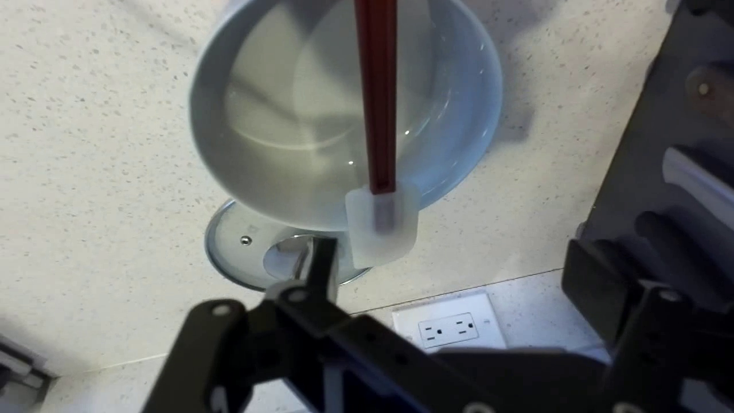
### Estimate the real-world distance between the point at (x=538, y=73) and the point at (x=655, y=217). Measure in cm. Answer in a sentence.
From the point at (x=538, y=73) to the point at (x=655, y=217) it is 16.2 centimeters.

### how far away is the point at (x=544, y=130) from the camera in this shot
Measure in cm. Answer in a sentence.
The distance between the lens and the point at (x=544, y=130) is 36.0 centimeters.

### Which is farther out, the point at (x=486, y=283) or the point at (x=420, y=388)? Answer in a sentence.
Between the point at (x=486, y=283) and the point at (x=420, y=388), the more distant from the lens is the point at (x=486, y=283).

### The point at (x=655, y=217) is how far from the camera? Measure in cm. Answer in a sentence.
The z-distance from the camera to the point at (x=655, y=217) is 35.4 centimeters.

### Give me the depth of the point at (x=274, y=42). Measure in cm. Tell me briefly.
The point at (x=274, y=42) is at a depth of 25.8 centimeters.

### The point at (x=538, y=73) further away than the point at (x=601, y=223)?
no

